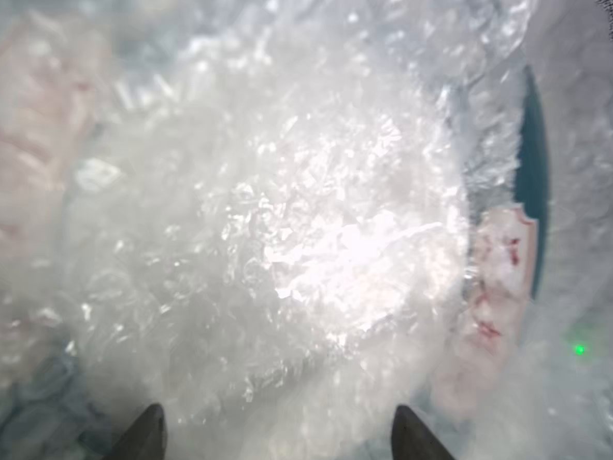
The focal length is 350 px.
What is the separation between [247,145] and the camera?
0.091 metres

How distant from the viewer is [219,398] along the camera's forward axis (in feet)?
0.347

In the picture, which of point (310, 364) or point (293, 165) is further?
point (310, 364)

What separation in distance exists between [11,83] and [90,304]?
51 millimetres

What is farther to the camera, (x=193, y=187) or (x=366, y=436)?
(x=366, y=436)

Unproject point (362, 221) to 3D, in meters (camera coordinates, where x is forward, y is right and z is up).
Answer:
(0.111, 0.017, 0.003)

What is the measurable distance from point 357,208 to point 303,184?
0.019m

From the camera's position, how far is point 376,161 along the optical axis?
0.107 meters

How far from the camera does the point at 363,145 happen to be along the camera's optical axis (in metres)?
0.104

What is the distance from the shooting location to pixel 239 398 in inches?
4.30

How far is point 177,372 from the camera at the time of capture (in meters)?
0.099

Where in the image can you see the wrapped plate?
[533,166]

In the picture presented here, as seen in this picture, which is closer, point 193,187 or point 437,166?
point 193,187

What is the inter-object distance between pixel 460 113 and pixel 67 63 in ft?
0.365

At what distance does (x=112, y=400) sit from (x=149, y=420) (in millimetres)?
14

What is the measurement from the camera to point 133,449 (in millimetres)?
73

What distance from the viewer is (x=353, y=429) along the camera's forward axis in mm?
134

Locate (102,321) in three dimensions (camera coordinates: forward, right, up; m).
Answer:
(0.087, -0.054, -0.023)
